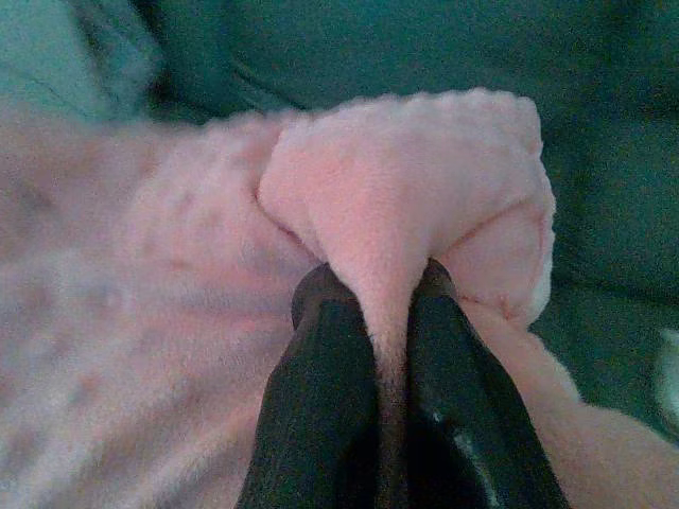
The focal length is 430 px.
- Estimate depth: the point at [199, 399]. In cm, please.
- 8.5 cm
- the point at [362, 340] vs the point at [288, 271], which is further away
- the point at [288, 271]
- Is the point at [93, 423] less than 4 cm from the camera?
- no
